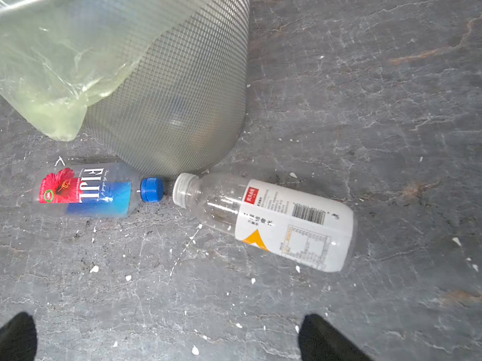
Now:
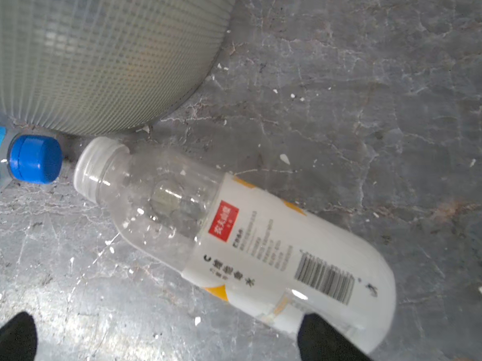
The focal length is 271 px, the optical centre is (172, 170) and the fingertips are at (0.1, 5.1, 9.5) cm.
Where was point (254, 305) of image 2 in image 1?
[276, 237]
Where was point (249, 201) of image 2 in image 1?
[264, 186]
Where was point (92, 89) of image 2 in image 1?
[179, 148]
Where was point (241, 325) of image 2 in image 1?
[283, 281]
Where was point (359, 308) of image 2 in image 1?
[329, 225]
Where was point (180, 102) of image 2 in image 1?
[224, 154]
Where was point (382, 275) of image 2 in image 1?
[342, 209]
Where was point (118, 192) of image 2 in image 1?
[196, 198]
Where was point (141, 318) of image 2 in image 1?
[217, 282]
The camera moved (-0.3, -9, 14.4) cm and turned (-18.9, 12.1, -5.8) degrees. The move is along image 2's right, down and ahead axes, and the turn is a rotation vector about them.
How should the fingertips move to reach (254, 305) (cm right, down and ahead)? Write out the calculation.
In image 1: (276, 237)
Lens distortion: small
With the camera's turn undone = (276, 237) rotated by (18.9, -12.1, 5.8) degrees = (210, 151)
Disparity in y = 151 - 305 = -154 px
Pixels from centre = 151 - 170 = -19 px
Depth = (focal length * move down - pixels from centre * move ahead) / disparity = (271 * (-9) - (-19) * 14.4) / (-154) = (-2439 - (-273.6)) / (-154) = -2165.4 / (-154) = 14.1 cm
Right of the camera ~ 4.3 cm
Down from the camera ~ 6.6 cm
Offset = (right, down, depth) - fingertips = (4.3, 6.6, 14.1) - (0.1, 5.1, 9.5) = (4.2, 1.5, 4.6) cm
Between the fingers? no
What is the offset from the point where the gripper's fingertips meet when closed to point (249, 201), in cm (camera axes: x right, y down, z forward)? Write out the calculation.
In image 1: (264, 186)
Lens distortion: small
With the camera's turn undone = (264, 186) rotated by (18.9, -12.1, 5.8) degrees = (208, 102)
Disparity in y = 102 - 201 = -99 px
Pixels from centre = 102 - 170 = -68 px
Depth = (focal length * move down - pixels from centre * move ahead) / disparity = (271 * (-9) - (-68) * 14.4) / (-99) = (-2439 - (-979.2)) / (-99) = -1459.8 / (-99) = 14.7 cm
Right of the camera = (x - centre x) * depth / focal length = (249 - 172) * 14.7 / 271 = 4.2 cm
Down from the camera = (y - centre y) * depth / focal length = (201 - 170) * 14.7 / 271 = 1.7 cm
Offset = (right, down, depth) - fingertips = (4.2, 1.7, 14.7) - (0.1, 5.1, 9.5) = (4.1, -3.4, 5.2) cm
Between the fingers? no
